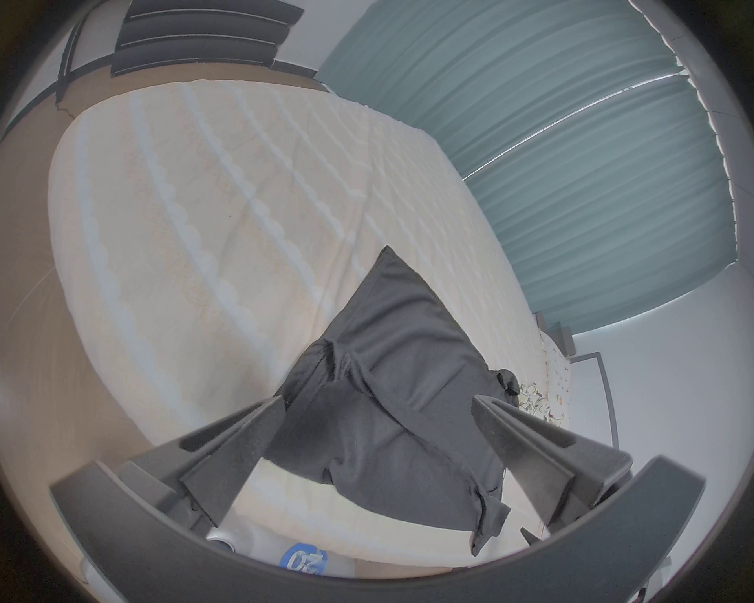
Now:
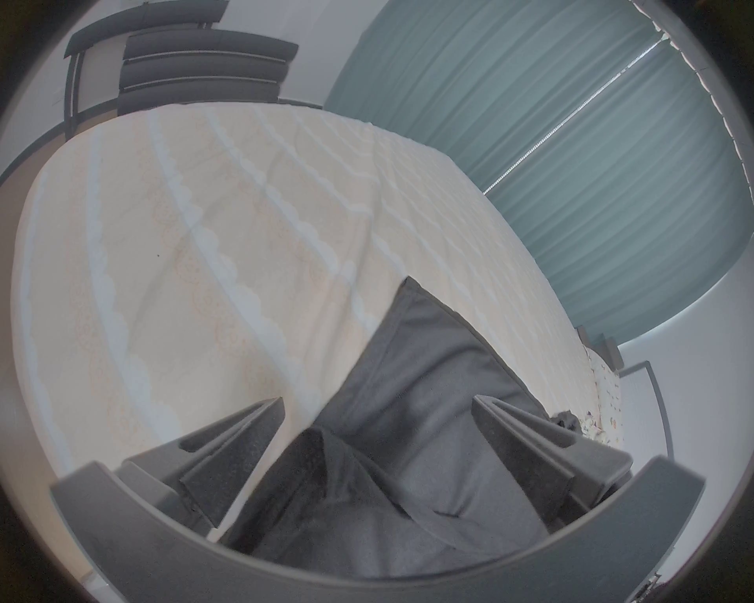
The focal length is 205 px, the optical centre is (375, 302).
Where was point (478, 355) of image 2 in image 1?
[432, 305]
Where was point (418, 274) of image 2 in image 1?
[394, 245]
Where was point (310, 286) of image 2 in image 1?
[327, 245]
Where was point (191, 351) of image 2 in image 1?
[261, 277]
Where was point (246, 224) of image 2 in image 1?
[285, 200]
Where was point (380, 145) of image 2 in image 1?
[374, 131]
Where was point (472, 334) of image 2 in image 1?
[428, 291]
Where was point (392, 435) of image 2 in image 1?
[373, 338]
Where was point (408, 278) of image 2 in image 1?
[387, 247]
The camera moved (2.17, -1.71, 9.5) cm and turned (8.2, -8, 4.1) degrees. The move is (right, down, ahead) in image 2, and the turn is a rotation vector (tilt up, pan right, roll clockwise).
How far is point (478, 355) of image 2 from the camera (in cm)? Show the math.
In image 1: (432, 305)
Lens distortion: too large to triangulate
Depth ≈ 21.0 cm
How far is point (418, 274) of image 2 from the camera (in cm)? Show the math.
In image 1: (394, 245)
Lens distortion: small
Corrected for the turn = (394, 245) rotated by (-8.2, 8, -4.1) degrees = (419, 273)
Parallax in x = 419 - 418 = 1 px, too small to triangulate
Depth ≈ 22.7 cm
